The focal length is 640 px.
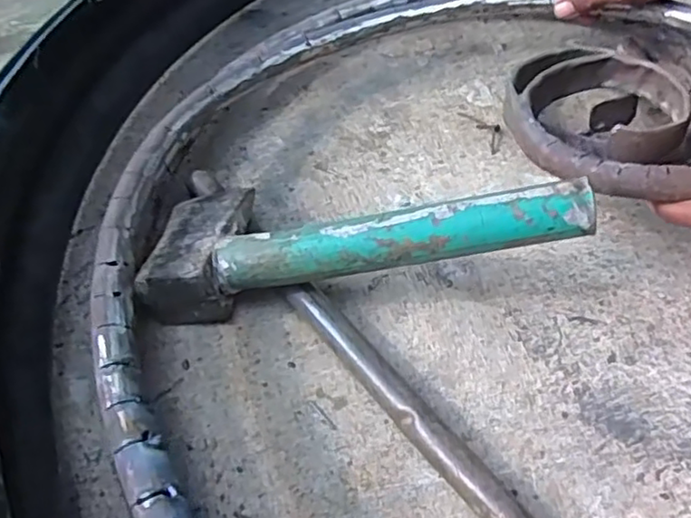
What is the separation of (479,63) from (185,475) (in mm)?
419

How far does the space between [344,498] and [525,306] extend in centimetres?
15.6

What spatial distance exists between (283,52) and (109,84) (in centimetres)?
13.4

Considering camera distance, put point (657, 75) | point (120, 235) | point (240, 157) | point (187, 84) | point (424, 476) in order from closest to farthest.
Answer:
point (424, 476) → point (120, 235) → point (657, 75) → point (240, 157) → point (187, 84)

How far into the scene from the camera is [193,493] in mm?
327

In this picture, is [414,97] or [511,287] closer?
[511,287]

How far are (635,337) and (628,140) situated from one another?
0.402 ft

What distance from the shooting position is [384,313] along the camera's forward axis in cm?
38.9

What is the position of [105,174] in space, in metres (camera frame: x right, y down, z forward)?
(-0.184, -0.065, 0.506)

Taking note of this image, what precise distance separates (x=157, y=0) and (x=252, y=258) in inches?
11.97

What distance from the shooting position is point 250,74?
0.483 meters

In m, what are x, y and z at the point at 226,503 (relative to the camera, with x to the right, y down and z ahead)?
(-0.058, 0.121, 0.321)

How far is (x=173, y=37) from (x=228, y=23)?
7.3cm

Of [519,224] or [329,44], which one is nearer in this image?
[519,224]

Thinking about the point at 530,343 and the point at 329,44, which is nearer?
the point at 530,343

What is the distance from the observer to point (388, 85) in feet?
1.813

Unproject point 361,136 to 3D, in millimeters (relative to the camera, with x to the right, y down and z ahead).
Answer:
(13, -98, 508)

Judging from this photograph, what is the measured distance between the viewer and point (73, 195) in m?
0.438

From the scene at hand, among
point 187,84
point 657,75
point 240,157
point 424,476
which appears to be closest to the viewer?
point 424,476

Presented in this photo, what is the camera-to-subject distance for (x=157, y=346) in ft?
1.280

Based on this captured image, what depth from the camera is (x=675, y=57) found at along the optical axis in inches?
20.62

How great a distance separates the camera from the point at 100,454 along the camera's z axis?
1.141 ft

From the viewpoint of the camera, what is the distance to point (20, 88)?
16.47 inches
